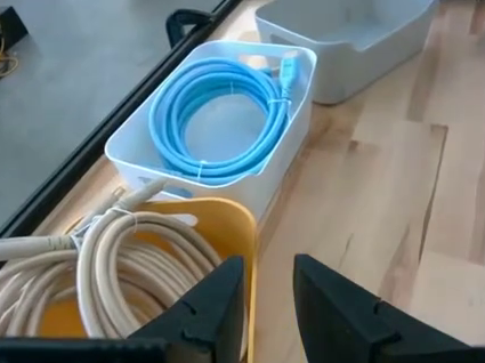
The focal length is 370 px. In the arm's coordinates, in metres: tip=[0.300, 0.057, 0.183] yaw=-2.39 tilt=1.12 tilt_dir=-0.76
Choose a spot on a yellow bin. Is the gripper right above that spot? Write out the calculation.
Yellow bin: pixel (225, 222)
Where the gripper would land: below the image
Error right in the image ≈ -0.029 m
Error up in the image ≈ 0.116 m
Image right, in the arm's axes = (cos(yaw), sin(yaw)) = (cos(-2.39), sin(-2.39)) = (-0.731, -0.683)
Image up, in the arm's axes = (-sin(yaw), cos(yaw)) = (0.683, -0.731)
Move = error right × image right + error up × image up = -0.029 × (-0.731, -0.683) + 0.116 × (0.683, -0.731) = (0.100, -0.065) m
Goal = tip + move = (0.300, 0.057) + (0.100, -0.065) = (0.400, -0.008) m
Distance to move = √(0.100² + (-0.065)²) = 0.119 m
Lined up (within 0.02 m)? 0.119 ≥ 0.02, so no
